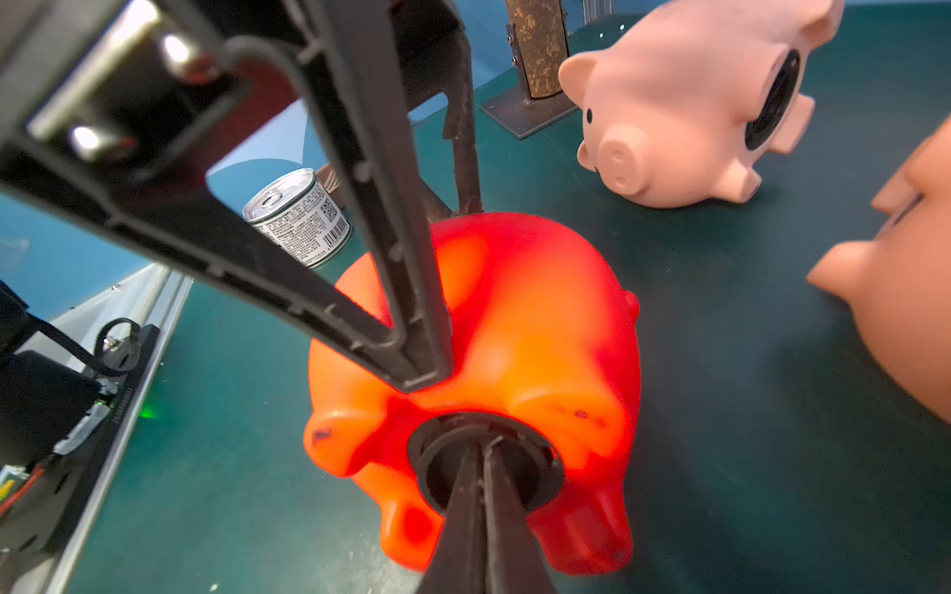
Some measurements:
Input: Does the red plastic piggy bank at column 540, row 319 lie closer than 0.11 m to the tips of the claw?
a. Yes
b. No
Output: a
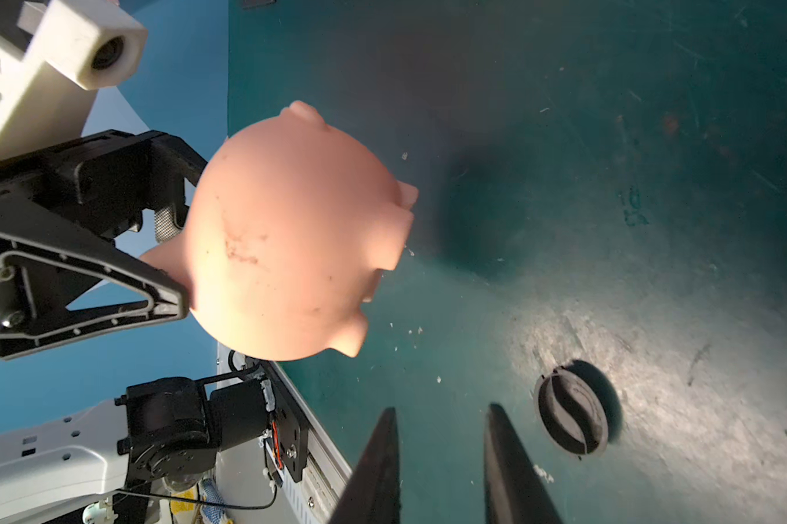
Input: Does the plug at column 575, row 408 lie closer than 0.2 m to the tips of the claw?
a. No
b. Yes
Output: b
